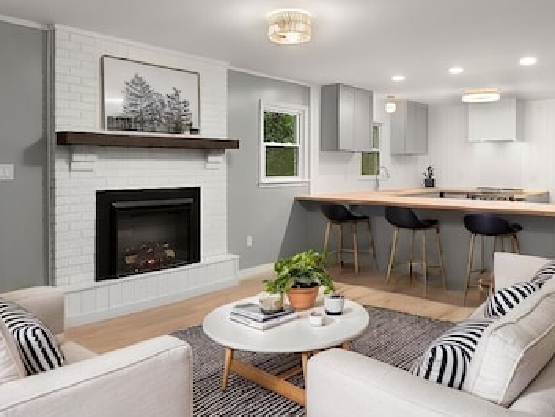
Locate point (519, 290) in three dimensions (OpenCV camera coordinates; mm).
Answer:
(1084, 359, 2174)

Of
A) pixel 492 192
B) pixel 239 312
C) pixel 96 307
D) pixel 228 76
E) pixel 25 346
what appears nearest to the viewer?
pixel 25 346

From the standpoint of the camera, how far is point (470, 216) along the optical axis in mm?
4467

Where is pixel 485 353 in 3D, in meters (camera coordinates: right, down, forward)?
(0.60, 0.41, 1.43)

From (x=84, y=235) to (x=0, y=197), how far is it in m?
0.69

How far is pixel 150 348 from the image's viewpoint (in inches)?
70.3

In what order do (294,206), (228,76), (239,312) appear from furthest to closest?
(294,206) → (228,76) → (239,312)

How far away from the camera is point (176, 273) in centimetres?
469

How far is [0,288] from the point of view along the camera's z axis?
12.2 ft

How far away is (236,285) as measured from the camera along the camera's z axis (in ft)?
17.0

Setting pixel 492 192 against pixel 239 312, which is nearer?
pixel 239 312

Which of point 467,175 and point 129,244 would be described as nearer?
point 129,244

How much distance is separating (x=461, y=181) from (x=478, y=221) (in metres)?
4.22

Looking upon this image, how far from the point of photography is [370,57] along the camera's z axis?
4.69 meters

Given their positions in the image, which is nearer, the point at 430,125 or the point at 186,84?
the point at 186,84

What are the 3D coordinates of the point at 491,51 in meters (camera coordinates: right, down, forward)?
(2.01, -1.48, 4.33)

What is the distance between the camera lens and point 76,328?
156 inches

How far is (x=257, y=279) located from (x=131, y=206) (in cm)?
176

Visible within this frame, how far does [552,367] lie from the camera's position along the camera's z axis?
151 cm

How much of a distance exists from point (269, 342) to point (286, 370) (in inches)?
23.8

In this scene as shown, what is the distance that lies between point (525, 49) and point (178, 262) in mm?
3859

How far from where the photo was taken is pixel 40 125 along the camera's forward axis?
12.5 feet

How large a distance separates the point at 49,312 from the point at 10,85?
6.31 ft
